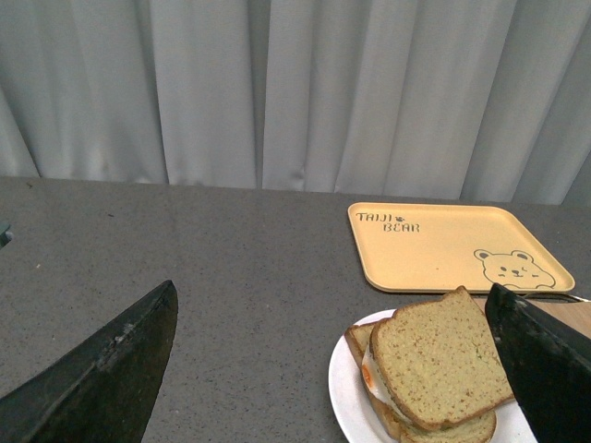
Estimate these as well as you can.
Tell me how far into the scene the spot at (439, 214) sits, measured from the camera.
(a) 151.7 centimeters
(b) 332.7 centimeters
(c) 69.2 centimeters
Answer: (c)
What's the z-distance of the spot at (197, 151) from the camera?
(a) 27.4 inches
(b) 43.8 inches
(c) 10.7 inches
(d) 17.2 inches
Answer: (a)
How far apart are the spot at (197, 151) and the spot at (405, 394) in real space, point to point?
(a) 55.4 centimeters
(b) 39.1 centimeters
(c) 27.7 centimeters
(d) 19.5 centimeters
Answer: (a)
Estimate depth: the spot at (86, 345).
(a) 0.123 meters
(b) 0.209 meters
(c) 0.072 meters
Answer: (c)
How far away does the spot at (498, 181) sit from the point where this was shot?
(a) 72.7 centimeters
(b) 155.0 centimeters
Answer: (a)
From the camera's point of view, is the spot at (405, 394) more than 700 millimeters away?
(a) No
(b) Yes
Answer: (a)
